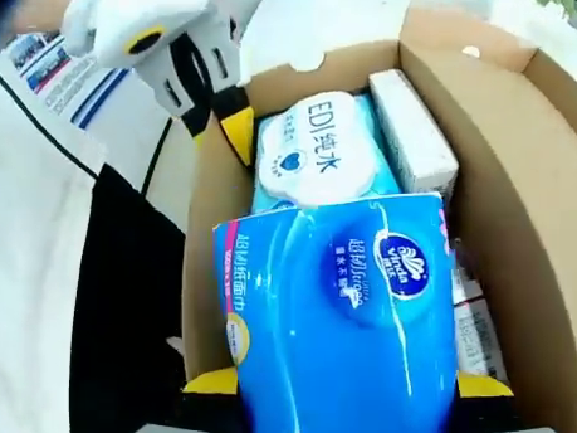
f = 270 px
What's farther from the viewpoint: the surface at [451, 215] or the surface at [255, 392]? The surface at [451, 215].
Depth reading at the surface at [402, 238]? Around 83mm.
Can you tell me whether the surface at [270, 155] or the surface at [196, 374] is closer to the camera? The surface at [196, 374].
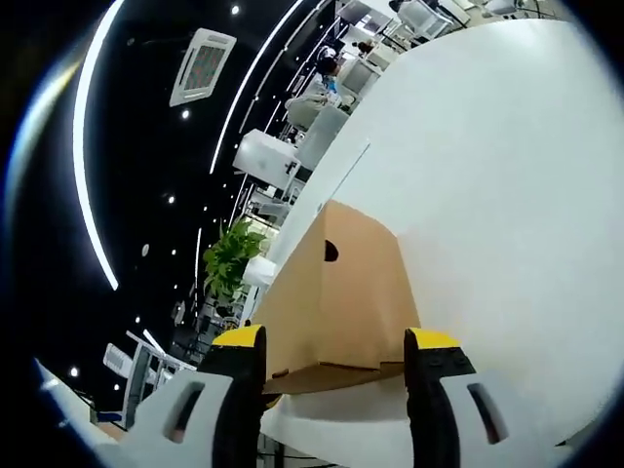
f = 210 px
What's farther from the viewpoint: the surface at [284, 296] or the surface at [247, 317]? The surface at [247, 317].
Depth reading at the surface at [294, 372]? Around 106mm.
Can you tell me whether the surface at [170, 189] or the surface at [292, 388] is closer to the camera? The surface at [292, 388].
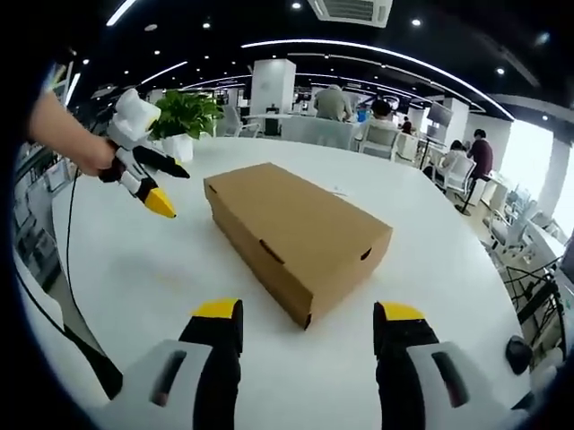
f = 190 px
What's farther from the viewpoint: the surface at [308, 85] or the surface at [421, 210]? The surface at [308, 85].
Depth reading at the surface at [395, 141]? Around 2053mm.
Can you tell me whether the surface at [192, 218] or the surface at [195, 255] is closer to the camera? The surface at [195, 255].
